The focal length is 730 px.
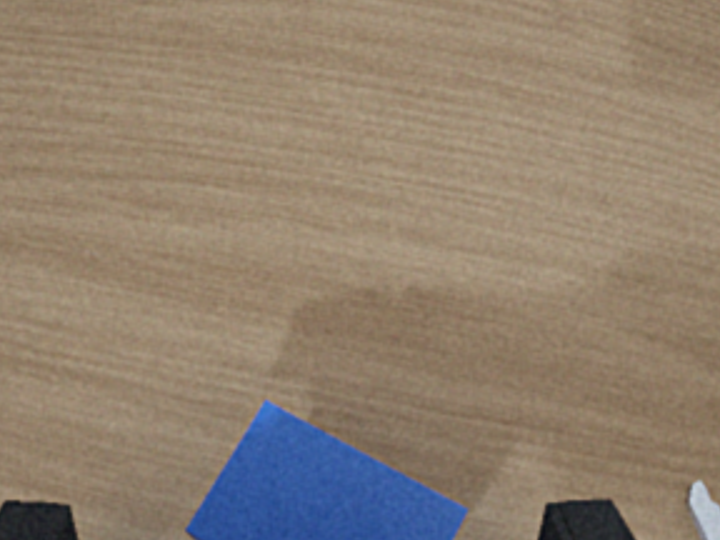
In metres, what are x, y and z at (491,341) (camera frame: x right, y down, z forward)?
(0.030, 0.016, 0.167)

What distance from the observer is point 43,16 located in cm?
21.3

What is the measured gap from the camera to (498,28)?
22.0 cm

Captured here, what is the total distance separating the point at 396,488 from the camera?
0.110 metres

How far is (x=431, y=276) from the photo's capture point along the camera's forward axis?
0.571 ft

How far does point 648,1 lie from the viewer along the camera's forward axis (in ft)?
0.780

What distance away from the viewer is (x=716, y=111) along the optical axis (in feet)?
0.700

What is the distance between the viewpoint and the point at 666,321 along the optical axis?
0.174m

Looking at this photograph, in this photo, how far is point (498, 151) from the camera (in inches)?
7.68
